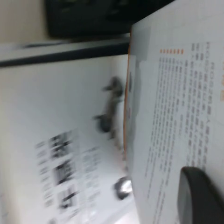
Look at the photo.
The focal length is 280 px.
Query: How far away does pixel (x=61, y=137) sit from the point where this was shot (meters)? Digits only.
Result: 0.278
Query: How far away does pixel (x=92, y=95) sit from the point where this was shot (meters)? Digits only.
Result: 0.305
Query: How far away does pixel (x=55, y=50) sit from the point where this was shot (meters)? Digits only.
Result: 0.273
